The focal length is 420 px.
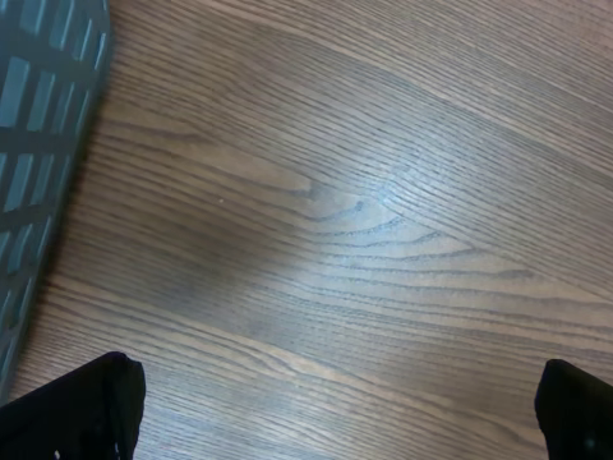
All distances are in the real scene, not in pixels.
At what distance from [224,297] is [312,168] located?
0.11m

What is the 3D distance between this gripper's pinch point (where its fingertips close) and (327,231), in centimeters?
20.5

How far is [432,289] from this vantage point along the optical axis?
12.15 inches

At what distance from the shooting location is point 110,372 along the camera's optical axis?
90mm

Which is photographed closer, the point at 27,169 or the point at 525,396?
the point at 27,169

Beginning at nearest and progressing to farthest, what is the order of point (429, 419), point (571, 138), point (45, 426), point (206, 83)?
1. point (45, 426)
2. point (206, 83)
3. point (571, 138)
4. point (429, 419)

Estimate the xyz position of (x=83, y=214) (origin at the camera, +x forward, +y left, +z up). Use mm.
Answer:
(284, 147, 11)

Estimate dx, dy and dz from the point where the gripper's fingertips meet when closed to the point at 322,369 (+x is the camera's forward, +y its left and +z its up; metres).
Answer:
(0.216, -0.006, -0.071)

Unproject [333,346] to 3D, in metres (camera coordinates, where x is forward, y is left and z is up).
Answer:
(0.309, -0.021, -0.087)

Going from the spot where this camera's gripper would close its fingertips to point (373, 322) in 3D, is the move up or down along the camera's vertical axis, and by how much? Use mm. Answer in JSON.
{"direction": "down", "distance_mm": 36}

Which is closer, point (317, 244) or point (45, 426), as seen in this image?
point (45, 426)

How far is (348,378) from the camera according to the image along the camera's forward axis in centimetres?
31.3

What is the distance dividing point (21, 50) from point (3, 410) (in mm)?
138

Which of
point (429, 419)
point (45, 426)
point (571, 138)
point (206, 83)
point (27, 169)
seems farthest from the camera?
point (429, 419)

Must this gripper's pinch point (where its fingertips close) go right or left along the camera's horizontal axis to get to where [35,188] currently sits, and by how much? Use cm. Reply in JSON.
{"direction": "left", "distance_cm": 13.4}

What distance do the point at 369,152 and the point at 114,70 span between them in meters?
0.18

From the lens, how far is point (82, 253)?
288mm

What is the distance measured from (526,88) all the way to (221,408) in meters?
0.33

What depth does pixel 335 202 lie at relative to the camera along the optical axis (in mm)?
295

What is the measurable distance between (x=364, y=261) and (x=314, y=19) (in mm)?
170

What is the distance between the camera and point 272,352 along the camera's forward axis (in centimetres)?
30.7

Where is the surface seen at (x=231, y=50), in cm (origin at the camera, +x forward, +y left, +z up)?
(27.7, 4.9, 11.9)

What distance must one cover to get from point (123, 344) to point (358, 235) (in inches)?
7.16

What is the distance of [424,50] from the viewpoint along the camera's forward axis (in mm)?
285

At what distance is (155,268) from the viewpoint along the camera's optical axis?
11.52 inches

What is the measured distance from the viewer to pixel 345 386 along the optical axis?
314 mm

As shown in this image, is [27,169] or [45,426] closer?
[45,426]
